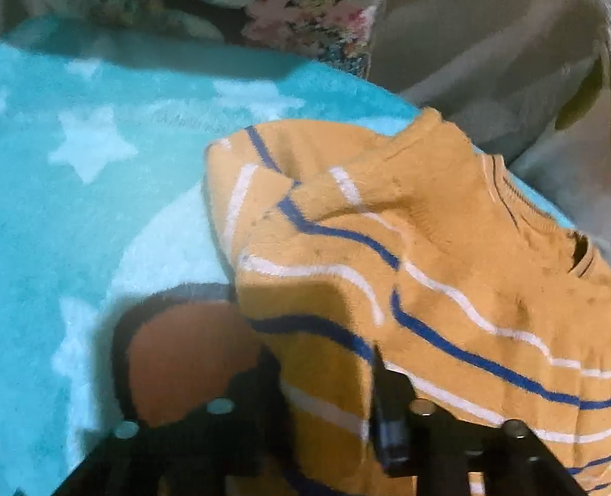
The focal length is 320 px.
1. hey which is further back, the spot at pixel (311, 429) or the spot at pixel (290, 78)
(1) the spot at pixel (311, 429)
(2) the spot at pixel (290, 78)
(2) the spot at pixel (290, 78)
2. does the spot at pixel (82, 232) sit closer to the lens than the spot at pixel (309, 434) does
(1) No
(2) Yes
(1) No
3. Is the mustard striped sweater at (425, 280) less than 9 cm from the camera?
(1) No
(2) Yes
(1) No
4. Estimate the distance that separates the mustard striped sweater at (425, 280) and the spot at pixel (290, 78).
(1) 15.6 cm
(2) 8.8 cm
(1) 15.6 cm
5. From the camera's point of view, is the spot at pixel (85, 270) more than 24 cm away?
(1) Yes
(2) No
(2) No
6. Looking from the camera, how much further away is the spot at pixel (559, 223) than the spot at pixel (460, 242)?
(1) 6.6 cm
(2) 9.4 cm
(1) 6.6 cm
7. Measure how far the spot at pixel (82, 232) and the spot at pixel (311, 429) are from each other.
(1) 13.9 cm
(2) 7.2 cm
(1) 13.9 cm
